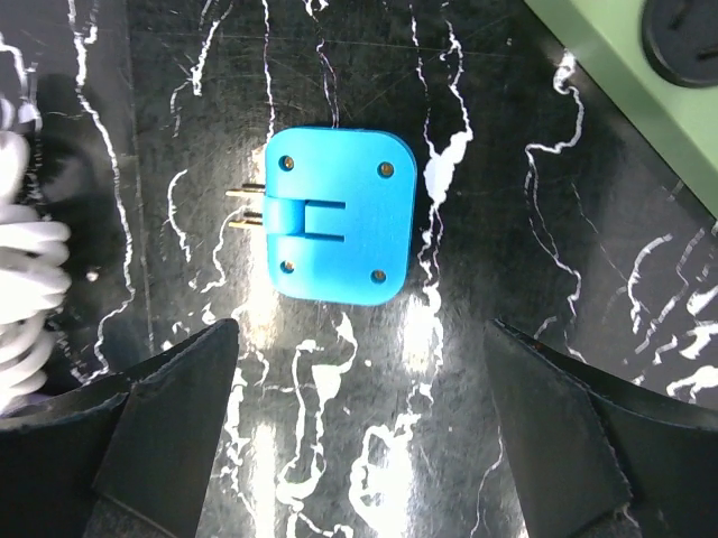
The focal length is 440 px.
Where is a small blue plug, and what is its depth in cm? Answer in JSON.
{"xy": [338, 215], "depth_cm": 16.1}
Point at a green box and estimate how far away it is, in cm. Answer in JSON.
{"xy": [628, 79], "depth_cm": 12.6}
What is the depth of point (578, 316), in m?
0.176
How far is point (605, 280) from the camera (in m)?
0.170
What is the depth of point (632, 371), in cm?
18.1
